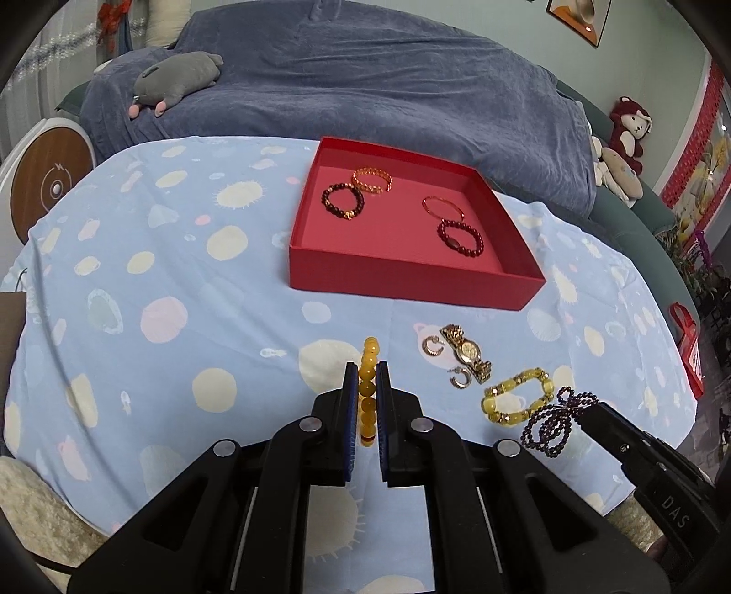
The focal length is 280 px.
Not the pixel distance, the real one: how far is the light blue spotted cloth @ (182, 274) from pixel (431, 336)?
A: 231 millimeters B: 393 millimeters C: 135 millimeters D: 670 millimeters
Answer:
A
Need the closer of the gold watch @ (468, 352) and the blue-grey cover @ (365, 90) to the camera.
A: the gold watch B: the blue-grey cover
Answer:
A
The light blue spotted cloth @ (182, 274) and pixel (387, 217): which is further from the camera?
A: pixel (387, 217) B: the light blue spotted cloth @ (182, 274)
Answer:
A
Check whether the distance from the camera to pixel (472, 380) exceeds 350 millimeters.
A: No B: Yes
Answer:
A
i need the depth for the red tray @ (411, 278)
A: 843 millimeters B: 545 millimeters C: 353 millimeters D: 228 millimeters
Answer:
D
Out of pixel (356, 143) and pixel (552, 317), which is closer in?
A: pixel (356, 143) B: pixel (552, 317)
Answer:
B
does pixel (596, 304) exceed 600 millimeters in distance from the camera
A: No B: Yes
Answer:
A
